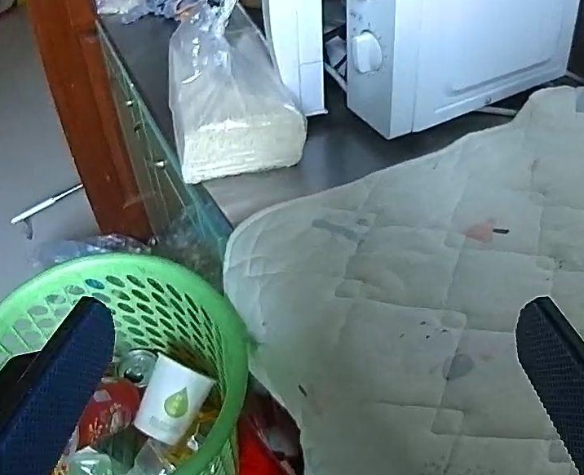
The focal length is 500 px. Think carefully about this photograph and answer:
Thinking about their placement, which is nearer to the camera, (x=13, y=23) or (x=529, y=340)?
(x=529, y=340)

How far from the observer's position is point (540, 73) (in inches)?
20.64

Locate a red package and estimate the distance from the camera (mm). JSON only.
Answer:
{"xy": [109, 413], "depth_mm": 459}

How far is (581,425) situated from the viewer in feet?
0.258

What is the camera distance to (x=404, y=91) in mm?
440

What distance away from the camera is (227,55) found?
18.28 inches

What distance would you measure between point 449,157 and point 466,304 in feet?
0.573

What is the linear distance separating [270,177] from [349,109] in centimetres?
13.4

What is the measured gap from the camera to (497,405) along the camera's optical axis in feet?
0.935

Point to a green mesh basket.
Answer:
(157,303)

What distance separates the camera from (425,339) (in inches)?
12.79

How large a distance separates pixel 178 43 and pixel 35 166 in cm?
152.6

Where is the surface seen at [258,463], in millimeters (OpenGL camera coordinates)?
(-43, -278, -569)

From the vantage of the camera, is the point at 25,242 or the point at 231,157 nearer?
the point at 231,157

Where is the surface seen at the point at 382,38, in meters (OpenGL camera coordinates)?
(0.080, 0.174, -0.413)

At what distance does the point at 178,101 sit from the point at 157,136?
15.2cm

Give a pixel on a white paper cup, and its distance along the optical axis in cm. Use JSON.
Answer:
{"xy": [170, 401], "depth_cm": 47.6}

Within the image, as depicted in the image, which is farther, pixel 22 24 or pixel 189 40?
pixel 22 24

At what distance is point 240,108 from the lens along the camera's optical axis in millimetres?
441

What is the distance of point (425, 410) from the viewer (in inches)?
11.41
